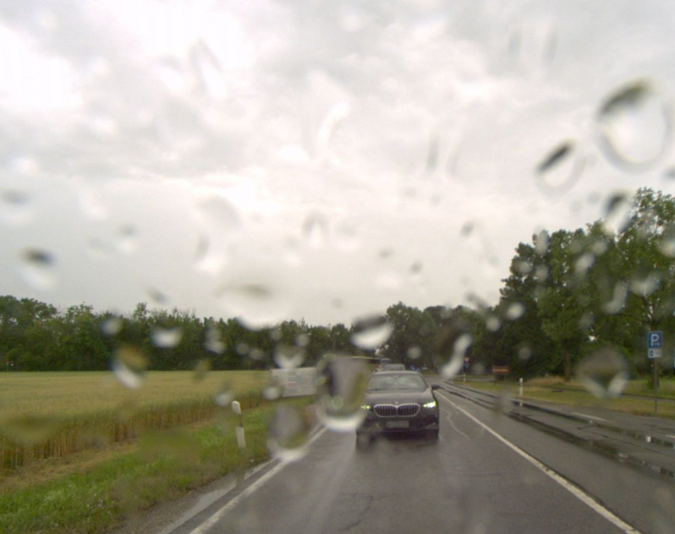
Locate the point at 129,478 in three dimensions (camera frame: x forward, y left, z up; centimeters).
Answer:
(757, 317, -322)

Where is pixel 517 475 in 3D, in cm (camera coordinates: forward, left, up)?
(672, -269, -303)

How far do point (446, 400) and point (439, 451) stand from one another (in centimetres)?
1435

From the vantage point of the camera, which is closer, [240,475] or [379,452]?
[240,475]

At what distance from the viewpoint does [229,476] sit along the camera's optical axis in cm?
742

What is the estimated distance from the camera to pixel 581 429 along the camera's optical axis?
1202 centimetres

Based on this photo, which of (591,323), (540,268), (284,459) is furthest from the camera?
(540,268)

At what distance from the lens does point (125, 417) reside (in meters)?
13.3

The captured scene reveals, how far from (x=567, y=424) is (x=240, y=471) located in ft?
32.8

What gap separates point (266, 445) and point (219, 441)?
1494mm

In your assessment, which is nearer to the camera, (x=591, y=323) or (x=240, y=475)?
(x=240, y=475)

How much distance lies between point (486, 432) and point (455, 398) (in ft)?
41.8

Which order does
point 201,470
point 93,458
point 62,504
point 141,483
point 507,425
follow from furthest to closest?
1. point 507,425
2. point 93,458
3. point 201,470
4. point 141,483
5. point 62,504

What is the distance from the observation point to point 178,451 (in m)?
9.99

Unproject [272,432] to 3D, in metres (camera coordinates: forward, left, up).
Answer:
(11.74, 1.52, -3.93)

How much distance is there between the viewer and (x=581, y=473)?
22.6ft

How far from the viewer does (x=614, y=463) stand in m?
7.63

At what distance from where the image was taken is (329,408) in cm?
2103

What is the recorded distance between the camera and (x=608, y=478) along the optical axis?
21.4 feet

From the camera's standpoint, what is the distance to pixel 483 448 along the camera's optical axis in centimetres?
924

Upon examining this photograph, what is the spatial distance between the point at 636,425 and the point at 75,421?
14.7 metres

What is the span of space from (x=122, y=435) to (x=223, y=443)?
4.29 metres

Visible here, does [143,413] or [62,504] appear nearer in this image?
[62,504]
